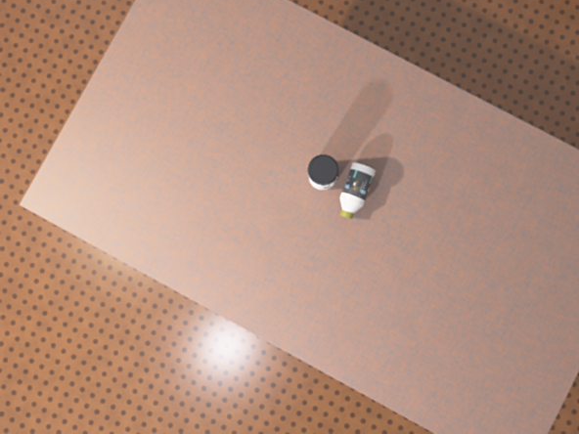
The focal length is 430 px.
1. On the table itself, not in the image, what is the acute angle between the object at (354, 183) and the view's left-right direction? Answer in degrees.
70
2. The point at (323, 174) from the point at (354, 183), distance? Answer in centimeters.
9.8
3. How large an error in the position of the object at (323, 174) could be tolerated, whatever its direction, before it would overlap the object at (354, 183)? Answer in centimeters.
2.2
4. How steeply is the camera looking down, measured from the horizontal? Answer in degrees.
86
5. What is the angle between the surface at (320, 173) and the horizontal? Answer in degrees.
0
